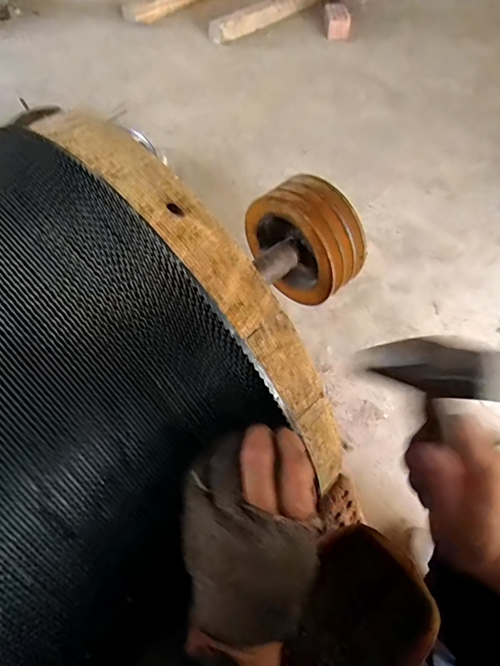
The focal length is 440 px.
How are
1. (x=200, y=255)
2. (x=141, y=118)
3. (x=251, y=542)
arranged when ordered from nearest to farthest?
1. (x=251, y=542)
2. (x=200, y=255)
3. (x=141, y=118)

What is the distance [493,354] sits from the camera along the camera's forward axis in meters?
1.074

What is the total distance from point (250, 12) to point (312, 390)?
2.427m

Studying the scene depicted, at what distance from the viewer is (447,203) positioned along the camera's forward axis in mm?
1404

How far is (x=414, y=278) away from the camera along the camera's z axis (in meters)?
1.207

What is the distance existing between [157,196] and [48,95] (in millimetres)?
1794

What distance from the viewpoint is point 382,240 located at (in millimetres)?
1356

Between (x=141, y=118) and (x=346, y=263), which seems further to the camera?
(x=141, y=118)

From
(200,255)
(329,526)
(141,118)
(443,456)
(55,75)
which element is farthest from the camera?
(55,75)

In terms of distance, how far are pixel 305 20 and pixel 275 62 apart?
1.802ft

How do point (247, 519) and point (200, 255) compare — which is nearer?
point (247, 519)

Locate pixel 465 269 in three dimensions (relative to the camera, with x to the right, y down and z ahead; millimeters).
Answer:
(627, -184, 1277)

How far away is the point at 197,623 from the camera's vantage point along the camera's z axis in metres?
0.270

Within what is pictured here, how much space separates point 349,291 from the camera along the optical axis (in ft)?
3.792

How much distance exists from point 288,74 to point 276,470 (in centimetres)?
206.0

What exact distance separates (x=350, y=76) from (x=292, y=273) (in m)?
1.370

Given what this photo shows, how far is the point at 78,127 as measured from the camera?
414mm

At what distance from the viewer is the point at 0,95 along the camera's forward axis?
79.34 inches

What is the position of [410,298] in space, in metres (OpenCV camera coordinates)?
(0.448, -0.095, 1.225)

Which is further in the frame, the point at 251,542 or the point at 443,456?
the point at 443,456

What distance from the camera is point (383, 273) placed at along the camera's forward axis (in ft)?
4.083

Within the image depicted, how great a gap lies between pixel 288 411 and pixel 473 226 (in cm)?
122.6

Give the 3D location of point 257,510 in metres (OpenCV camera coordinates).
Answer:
(0.005, 0.103, 0.254)
